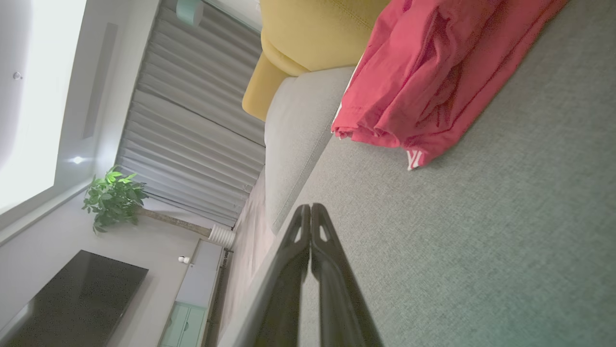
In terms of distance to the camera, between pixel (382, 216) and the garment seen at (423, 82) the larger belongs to pixel (382, 216).
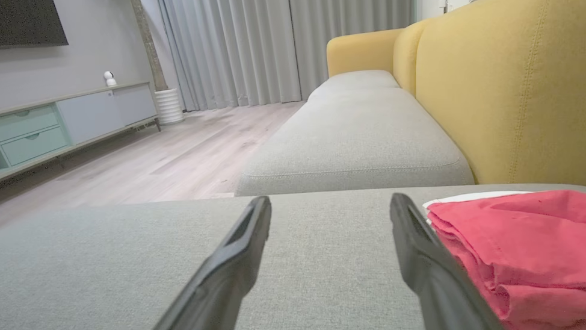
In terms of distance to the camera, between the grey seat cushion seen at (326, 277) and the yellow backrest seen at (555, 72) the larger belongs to the yellow backrest.
